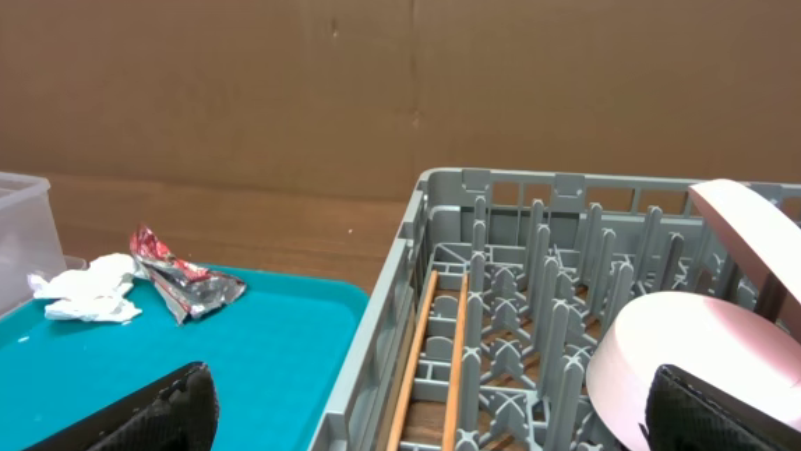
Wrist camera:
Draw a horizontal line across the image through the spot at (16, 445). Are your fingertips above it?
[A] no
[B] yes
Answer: [B] yes
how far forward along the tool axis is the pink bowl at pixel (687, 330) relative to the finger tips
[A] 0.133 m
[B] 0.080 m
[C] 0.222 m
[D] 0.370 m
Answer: [A] 0.133 m
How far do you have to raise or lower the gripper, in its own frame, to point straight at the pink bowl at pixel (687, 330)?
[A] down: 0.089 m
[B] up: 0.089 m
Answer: [A] down: 0.089 m
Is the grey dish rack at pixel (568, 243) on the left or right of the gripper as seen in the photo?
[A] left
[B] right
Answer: [B] right
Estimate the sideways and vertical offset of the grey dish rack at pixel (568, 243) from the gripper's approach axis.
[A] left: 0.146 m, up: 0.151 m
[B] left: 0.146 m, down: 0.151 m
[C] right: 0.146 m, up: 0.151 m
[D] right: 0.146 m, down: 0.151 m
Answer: [D] right: 0.146 m, down: 0.151 m
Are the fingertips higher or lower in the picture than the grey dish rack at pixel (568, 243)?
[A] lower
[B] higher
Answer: [A] lower
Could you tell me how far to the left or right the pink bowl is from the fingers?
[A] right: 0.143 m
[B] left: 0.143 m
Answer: [A] right: 0.143 m
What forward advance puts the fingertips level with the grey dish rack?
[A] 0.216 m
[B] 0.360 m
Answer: [B] 0.360 m
